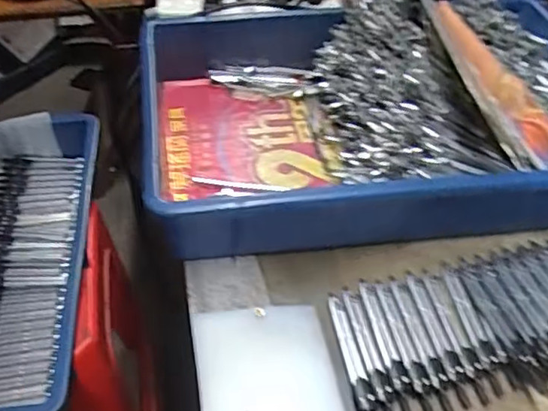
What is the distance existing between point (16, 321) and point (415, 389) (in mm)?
417

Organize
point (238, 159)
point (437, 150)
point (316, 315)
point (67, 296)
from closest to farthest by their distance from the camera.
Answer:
point (316, 315) → point (437, 150) → point (238, 159) → point (67, 296)

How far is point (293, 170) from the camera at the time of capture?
55.4cm

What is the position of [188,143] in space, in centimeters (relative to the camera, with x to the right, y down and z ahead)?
(-8.6, -6.1, 57.1)

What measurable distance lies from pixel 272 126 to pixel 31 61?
1305 mm

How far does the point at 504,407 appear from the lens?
39.8cm

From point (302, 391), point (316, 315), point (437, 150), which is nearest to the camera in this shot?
point (302, 391)

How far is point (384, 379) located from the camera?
1.298 feet

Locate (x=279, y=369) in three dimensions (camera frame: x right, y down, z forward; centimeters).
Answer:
(0.3, 11.3, 39.3)

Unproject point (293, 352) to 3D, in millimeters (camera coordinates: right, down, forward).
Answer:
(13, 103, 403)

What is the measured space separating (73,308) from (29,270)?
0.07 meters

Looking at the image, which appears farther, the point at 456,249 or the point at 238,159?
the point at 238,159

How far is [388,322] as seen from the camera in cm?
42.8

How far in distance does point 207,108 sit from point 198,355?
29.6 cm

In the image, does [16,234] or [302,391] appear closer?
[302,391]

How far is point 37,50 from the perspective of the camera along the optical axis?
1628 millimetres

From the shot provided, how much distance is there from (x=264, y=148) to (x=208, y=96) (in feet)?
0.33

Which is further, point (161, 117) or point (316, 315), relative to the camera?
point (161, 117)

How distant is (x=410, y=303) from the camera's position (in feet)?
1.46

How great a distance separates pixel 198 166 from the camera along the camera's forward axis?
0.55m

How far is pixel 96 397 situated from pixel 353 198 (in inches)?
15.56

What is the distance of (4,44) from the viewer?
1.65 metres

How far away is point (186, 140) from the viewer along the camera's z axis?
57.3 centimetres
